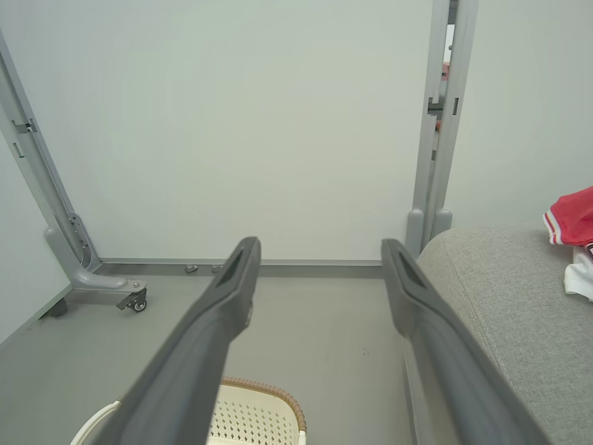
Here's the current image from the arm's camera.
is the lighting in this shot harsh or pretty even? it's soft and pretty even, with no harsh shadows.
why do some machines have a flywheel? a flywheel stores rotational energy, which helps keep the machine's speed steady.
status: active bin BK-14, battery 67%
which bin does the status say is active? bin BK-14
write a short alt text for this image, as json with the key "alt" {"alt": "two dark gripper fingers reaching over a grey floor, with a cream basket below, a grey upholstered seat to the right and white panels behind"}
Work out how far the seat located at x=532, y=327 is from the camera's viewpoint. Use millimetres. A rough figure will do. 271
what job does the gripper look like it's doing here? it may be tidying fabric items from the grey seat into the basket, though the gripper is empty and it's hard to be sure.
